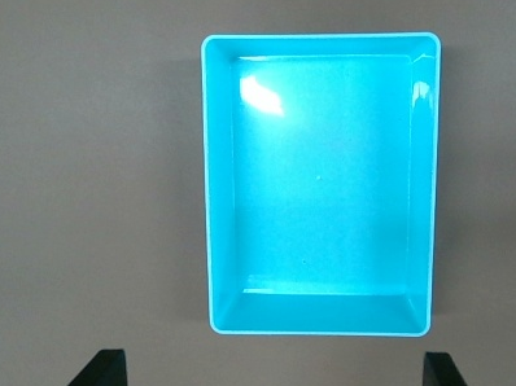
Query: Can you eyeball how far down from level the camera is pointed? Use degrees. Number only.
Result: 78
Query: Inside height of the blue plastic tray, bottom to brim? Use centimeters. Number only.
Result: 9.8
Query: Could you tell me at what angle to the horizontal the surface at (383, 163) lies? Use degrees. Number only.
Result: 0
